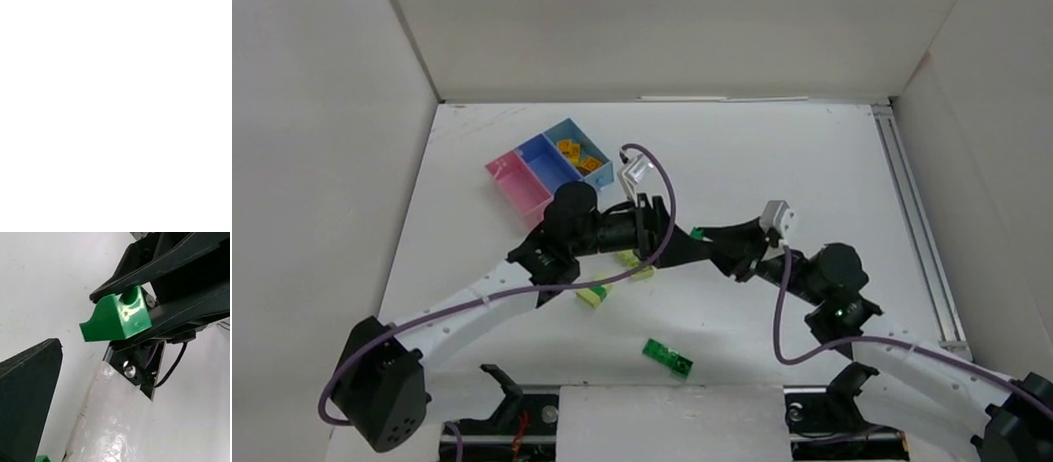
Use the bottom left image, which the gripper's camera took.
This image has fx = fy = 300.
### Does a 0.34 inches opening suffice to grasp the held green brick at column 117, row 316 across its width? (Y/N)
N

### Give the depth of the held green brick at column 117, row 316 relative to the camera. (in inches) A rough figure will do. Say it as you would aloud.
five inches

